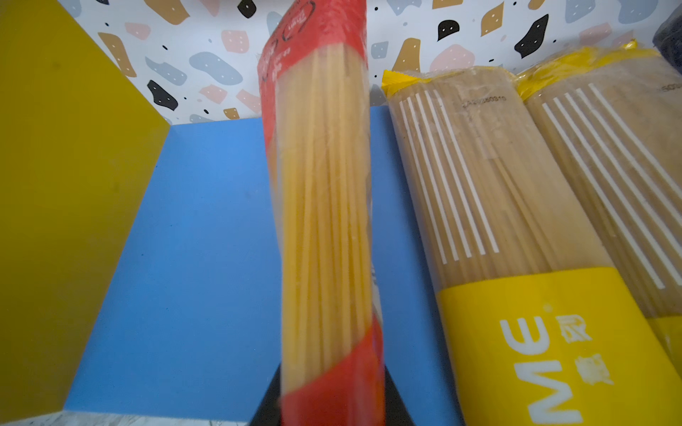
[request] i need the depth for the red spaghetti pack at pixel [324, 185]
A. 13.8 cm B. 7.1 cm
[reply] B
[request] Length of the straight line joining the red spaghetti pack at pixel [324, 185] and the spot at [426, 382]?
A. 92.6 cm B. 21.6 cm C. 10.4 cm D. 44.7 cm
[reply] C
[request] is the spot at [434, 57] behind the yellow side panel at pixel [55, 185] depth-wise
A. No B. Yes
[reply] B
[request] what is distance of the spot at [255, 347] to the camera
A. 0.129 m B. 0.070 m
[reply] A
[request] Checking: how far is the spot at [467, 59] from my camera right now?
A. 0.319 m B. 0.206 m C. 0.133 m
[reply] A
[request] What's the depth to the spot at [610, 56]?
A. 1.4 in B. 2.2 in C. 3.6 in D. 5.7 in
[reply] D
